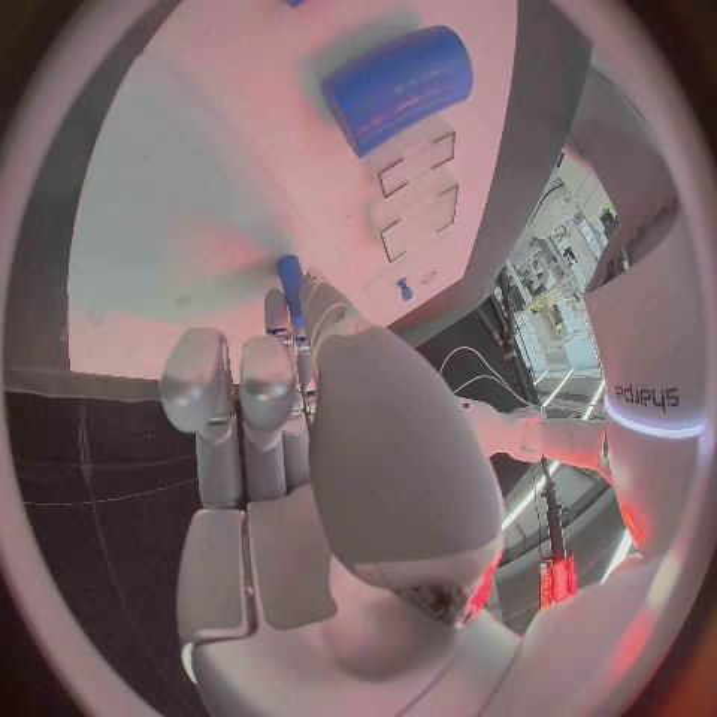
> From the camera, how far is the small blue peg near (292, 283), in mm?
Its depth is about 127 millimeters.
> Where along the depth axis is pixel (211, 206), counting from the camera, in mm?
About 81 millimeters from the camera.
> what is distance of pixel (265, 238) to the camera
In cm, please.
12 centimeters from the camera.
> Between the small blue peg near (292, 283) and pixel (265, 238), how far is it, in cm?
Looks like 3 centimeters.
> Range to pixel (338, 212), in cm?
Pixel (338, 212) sits about 12 centimeters away.
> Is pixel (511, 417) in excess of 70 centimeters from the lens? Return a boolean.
false
